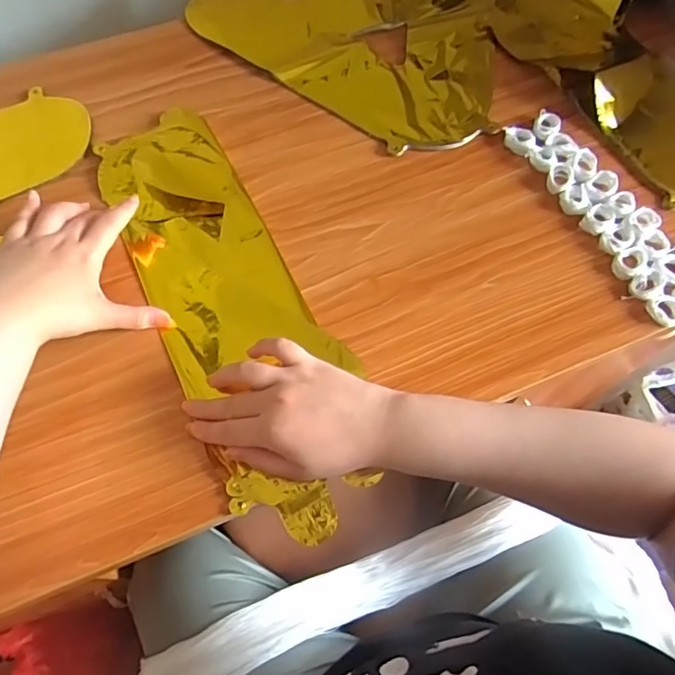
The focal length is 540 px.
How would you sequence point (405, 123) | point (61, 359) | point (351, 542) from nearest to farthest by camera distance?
1. point (61, 359)
2. point (405, 123)
3. point (351, 542)

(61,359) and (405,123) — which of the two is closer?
(61,359)

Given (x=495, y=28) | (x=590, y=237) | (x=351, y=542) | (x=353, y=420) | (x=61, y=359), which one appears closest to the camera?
(x=353, y=420)

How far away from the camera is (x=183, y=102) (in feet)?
1.902

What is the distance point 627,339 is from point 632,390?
0.665m

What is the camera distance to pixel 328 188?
53.8 centimetres

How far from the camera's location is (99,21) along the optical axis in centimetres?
75.4

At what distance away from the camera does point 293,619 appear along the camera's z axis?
22.56 inches

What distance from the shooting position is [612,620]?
21.63 inches

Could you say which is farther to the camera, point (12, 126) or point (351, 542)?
point (351, 542)

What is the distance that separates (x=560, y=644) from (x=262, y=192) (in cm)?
44.0

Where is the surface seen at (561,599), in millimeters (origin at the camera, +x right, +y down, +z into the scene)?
(229, 268, 549)

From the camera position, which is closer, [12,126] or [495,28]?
[12,126]

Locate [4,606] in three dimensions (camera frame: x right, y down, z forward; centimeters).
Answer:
(-22.8, 18.4, 37.0)

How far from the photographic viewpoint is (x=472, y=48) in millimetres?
617

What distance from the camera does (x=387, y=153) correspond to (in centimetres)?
55.5

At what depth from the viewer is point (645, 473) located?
0.365 meters

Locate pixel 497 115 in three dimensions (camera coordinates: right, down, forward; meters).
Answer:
(0.171, -0.237, 0.580)

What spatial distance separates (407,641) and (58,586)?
31.1 centimetres

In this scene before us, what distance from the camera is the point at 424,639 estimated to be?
49.1 centimetres

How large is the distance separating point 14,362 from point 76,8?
1.963 ft

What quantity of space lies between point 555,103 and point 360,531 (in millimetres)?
566

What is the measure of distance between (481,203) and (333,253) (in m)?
0.158
